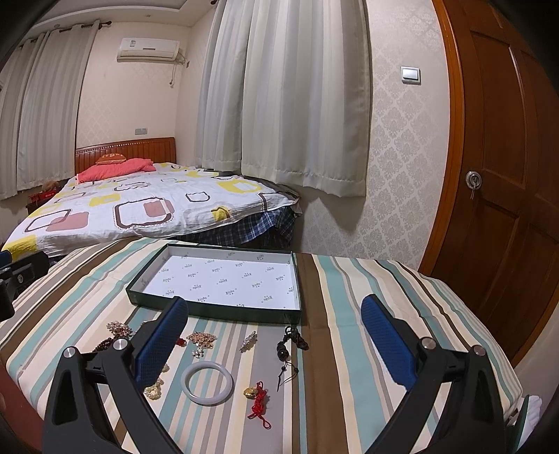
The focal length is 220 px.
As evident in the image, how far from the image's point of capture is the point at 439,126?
1.815 ft

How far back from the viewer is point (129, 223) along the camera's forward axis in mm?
680

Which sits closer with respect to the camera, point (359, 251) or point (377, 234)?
point (377, 234)

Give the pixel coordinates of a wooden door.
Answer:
(507, 196)

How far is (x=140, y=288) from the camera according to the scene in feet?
1.256

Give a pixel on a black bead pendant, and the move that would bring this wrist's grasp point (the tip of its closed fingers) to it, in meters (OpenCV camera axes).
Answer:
(283, 353), offset (0.014, 0.134, 0.161)

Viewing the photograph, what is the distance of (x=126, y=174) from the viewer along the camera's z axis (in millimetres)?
1745

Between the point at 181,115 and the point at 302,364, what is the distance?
9.624 feet

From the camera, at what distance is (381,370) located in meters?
0.256

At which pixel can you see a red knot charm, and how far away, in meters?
[259,402], 0.210 meters

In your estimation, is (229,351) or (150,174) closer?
(229,351)

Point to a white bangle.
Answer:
[207,382]

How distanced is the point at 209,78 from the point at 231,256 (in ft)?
5.779

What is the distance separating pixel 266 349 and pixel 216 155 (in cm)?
143.1

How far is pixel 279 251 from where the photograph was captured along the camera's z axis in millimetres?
543

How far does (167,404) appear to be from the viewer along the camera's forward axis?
0.610 ft

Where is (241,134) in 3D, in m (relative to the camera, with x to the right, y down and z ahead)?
(-0.221, -0.740, 1.370)

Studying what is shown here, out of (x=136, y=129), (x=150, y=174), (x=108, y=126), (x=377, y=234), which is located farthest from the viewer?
(x=136, y=129)

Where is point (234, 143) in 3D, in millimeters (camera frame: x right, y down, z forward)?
(-270, -677, 1387)

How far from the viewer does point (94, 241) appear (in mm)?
557

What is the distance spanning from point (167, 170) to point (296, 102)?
158.9 centimetres
